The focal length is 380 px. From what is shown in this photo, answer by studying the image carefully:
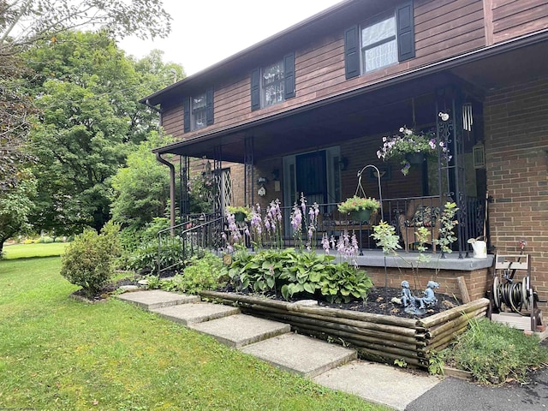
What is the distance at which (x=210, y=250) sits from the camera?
778cm

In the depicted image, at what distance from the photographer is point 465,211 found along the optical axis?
5023 millimetres

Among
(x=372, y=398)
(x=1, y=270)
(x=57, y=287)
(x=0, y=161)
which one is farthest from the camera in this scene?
(x=1, y=270)

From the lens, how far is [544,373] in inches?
134

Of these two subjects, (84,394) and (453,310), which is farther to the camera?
(453,310)

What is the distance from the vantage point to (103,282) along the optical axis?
603 centimetres

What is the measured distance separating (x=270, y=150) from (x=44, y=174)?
12258 mm

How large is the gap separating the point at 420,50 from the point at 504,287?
17.0ft

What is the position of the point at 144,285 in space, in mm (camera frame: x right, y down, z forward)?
(-2340, 1444, 6797)

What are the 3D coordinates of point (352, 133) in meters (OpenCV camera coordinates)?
(1.72, -1.59, 8.26)

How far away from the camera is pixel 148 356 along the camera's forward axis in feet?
12.1

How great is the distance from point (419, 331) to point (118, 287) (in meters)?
5.29

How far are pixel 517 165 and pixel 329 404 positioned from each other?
14.6ft

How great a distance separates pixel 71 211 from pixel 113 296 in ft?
42.1

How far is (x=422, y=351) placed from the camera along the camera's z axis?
3393mm

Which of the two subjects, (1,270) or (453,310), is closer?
(453,310)

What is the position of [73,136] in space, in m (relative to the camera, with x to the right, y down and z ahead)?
(-8.91, -3.06, 16.72)

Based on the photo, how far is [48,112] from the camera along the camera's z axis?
53.5 feet

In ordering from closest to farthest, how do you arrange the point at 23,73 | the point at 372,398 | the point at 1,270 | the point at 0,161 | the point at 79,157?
the point at 372,398 → the point at 0,161 → the point at 23,73 → the point at 1,270 → the point at 79,157

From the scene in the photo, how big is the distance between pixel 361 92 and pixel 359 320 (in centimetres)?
324

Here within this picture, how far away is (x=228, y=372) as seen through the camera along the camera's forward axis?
3.33 meters

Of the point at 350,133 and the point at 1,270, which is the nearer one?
the point at 350,133

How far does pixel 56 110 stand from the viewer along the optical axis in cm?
1664
